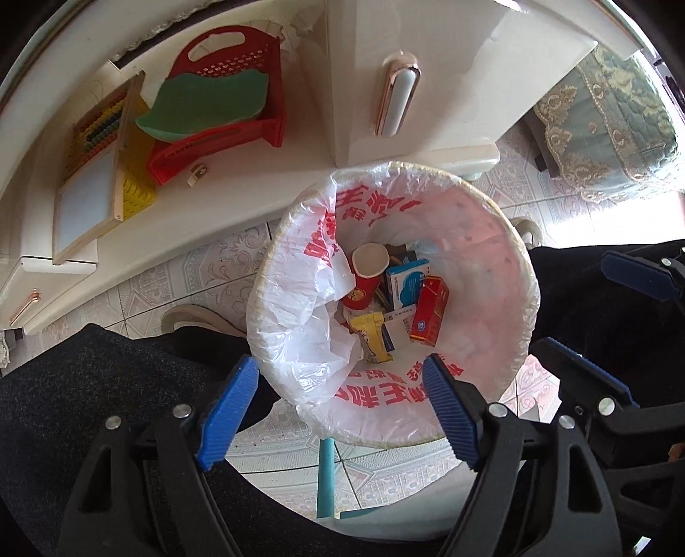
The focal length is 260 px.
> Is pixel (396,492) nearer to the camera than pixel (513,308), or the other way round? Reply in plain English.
Pixel (513,308) is in front.
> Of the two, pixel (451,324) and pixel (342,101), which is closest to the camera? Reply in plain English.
Pixel (342,101), I think.
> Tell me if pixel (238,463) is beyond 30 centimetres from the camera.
yep
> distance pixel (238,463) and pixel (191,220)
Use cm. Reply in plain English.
Approximately 49.6 centimetres.
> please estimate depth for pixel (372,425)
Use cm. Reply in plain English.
Roughly 22.1 centimetres from the viewpoint.
